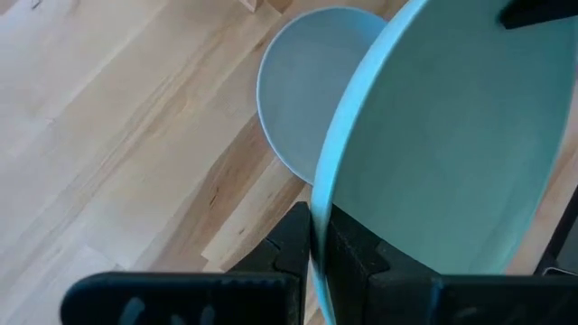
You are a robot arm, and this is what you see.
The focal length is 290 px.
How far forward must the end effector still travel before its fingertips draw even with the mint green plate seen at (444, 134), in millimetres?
52 millimetres
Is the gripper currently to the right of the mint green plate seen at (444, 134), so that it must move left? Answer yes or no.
no
